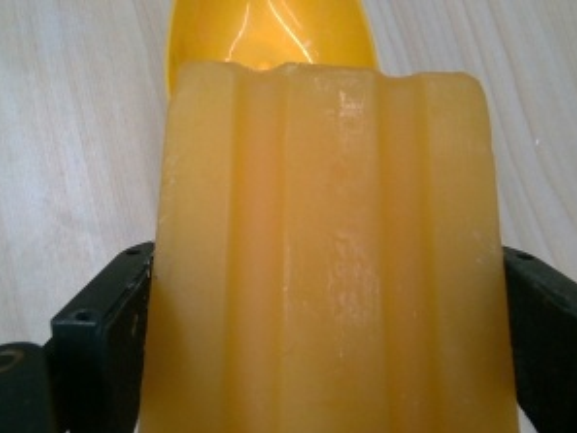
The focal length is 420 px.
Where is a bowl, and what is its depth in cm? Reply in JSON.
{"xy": [269, 33], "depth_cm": 20.5}
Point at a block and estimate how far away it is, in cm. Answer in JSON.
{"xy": [325, 270], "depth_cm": 7.8}
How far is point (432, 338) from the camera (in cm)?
7.7
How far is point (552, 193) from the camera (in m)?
0.218
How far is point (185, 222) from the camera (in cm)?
8.0
